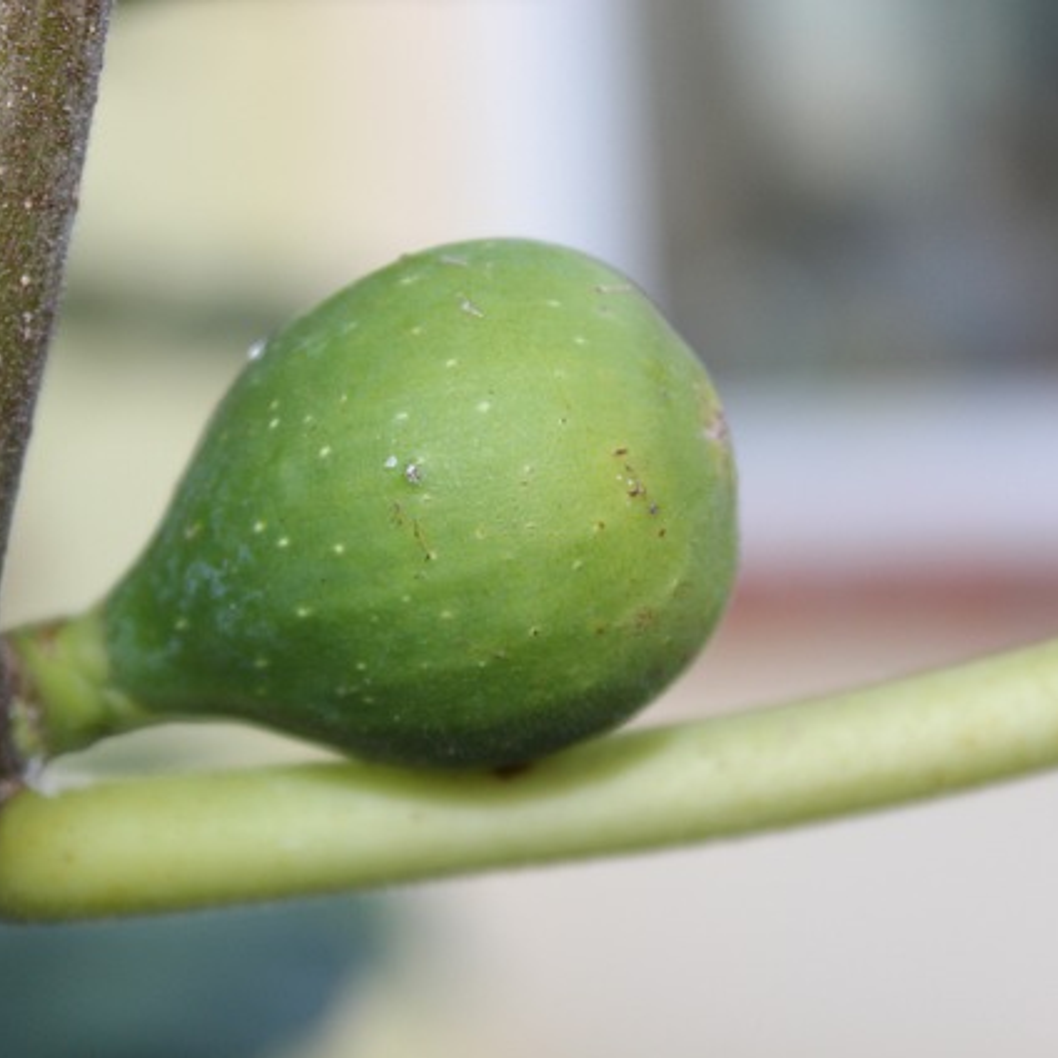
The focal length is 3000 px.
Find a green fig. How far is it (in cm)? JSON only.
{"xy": [427, 525], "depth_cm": 14.4}
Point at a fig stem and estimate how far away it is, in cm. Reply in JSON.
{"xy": [63, 687], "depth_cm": 15.4}
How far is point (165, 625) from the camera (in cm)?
15.6
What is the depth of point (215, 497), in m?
0.15
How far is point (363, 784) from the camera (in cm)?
14.9
